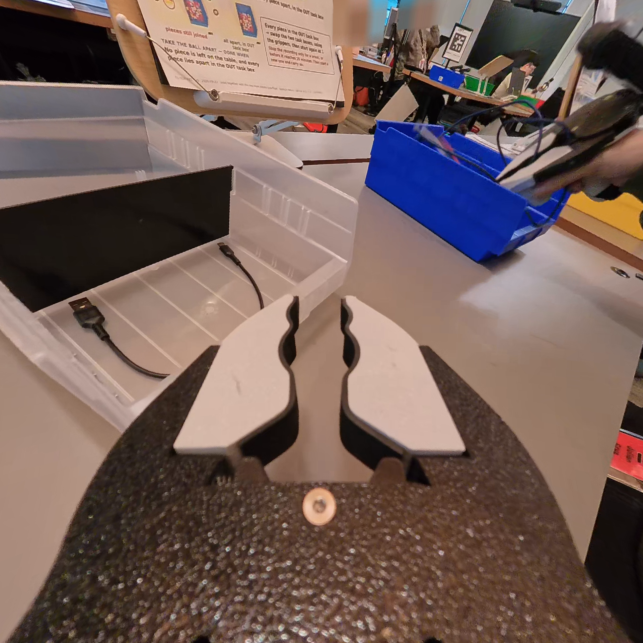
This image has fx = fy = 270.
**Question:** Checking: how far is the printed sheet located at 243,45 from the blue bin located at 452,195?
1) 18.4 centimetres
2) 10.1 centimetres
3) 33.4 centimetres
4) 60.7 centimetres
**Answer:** 3

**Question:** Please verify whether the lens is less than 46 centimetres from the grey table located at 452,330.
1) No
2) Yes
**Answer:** 2

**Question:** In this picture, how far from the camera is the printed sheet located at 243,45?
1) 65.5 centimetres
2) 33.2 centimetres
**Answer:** 2

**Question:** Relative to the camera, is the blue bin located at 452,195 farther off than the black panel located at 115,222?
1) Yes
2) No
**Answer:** 1

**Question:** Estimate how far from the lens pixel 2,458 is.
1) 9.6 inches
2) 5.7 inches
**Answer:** 2

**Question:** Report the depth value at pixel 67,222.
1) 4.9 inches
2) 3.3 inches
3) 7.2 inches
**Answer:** 3

